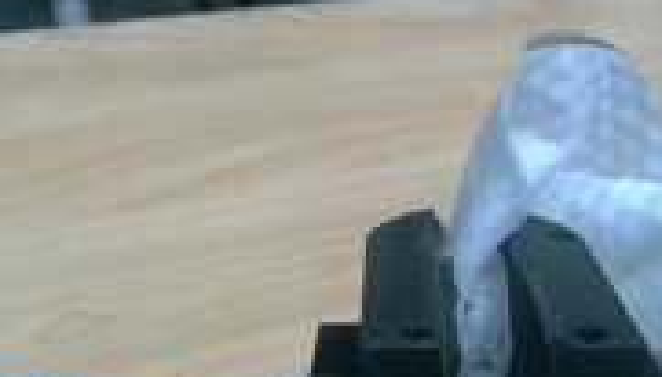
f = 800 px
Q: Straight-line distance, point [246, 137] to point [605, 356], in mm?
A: 252 millimetres
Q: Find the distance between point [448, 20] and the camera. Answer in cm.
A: Roughly 40.6 centimetres.
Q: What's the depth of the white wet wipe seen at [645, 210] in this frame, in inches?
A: Maybe 4.0 inches.
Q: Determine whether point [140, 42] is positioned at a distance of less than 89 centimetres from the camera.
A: yes
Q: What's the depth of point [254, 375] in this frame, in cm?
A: Depth: 21.5 centimetres.
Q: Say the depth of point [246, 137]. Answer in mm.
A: Around 312 millimetres.
